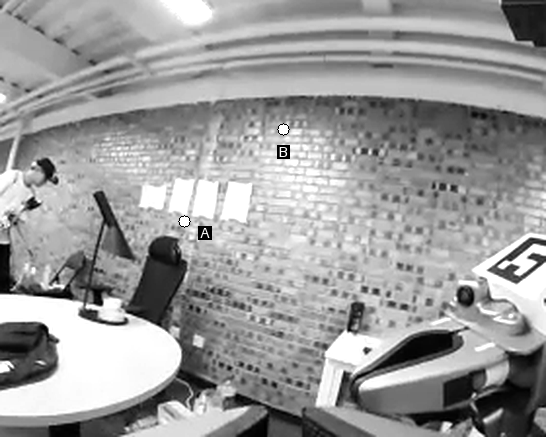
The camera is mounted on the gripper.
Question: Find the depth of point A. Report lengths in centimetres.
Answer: 266 centimetres.

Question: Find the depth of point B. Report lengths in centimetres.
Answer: 248 centimetres.

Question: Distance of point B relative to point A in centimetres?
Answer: 120 centimetres.

